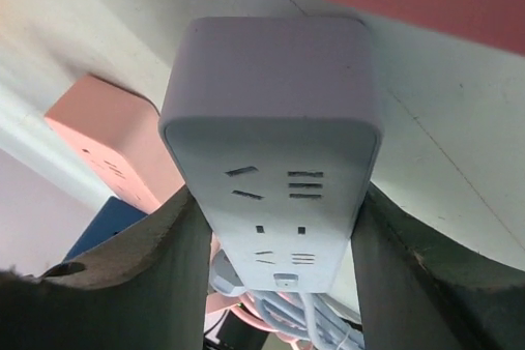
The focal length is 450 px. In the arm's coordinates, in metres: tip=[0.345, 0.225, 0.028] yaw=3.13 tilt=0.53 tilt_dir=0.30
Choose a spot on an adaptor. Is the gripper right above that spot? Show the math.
Adaptor: at (269, 123)
Where the gripper would land: (282, 184)
Error right in the picture ≈ 0.007 m, ignoring height (the point only appears left of the landing spot because of the viewpoint)
Error up in the picture ≈ 0.068 m
Picture right, in the arm's axes = (cos(yaw), sin(yaw)) = (cos(3.13), sin(3.13)) = (-1.000, 0.012)
Picture up, in the arm's axes = (-sin(yaw), cos(yaw)) = (-0.012, -1.000)
Move = error right * picture right + error up * picture up = 0.007 * (-1.000, 0.012) + 0.068 * (-0.012, -1.000) = (-0.008, -0.068) m
New position = tip + move = (0.345, 0.225) + (-0.008, -0.068) = (0.337, 0.157) m
Distance to move = sqrt((-0.008)^2 + (-0.068)^2) = 0.068 m
Lined up (within 0.02 m)? 0.068 >= 0.02, so no
